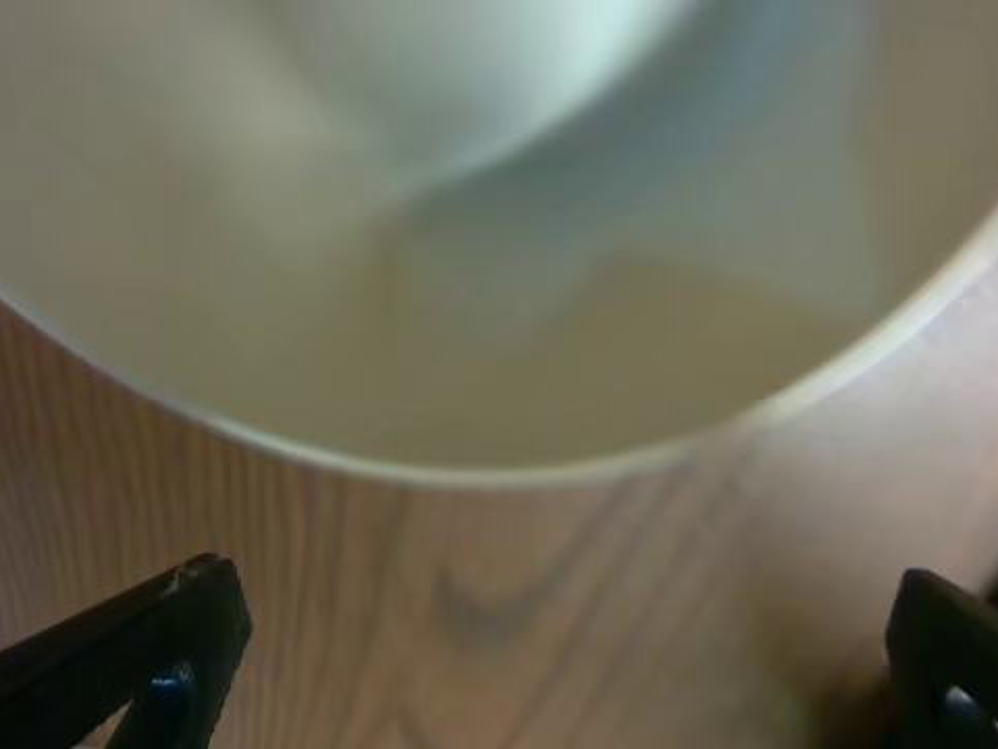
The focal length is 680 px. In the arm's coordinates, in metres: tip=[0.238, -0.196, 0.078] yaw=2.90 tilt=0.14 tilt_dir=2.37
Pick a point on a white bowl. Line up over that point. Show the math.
White bowl: at (477, 240)
Going straight down, the gripper lands at: (539, 500)
Gap right in the image ≈ -0.009 m
Gap up in the image ≈ 0.027 m
Image right, in the arm's axes = (cos(yaw), sin(yaw)) = (cos(2.90), sin(2.90)) = (-0.971, 0.239)
Image up, in the arm's axes = (-sin(yaw), cos(yaw)) = (-0.239, -0.971)
Move = gap right × image right + gap up × image up = -0.009 × (-0.971, 0.239) + 0.027 × (-0.239, -0.971) = (0.002, -0.028) m
Target = tip + move = (0.238, -0.196) + (0.002, -0.028) = (0.240, -0.224) m
Length of the move = √(0.002² + (-0.028)²) = 0.028 m
Already lined up (within 0.02 m)? 0.028 ≥ 0.02, so no
